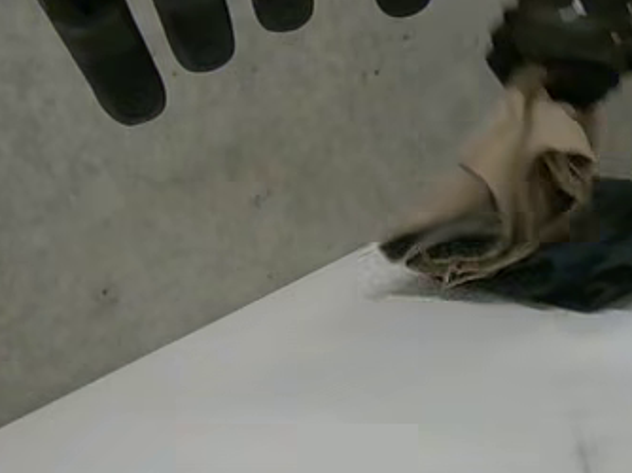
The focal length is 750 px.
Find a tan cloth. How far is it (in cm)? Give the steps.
Pixel: (517, 188)
Opposite edges: (460, 162), (556, 239)
Apparent size = √((556 - 460)² + (239 - 162)²) = 123 px
Actual size ≈ 10.6 cm
Distance from the camera = focal length × actual size / apparent size = 750 × 10.6 / 123 = 64.6 cm
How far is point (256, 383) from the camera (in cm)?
62.1
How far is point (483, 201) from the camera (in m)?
0.624
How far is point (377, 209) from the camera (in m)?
0.986
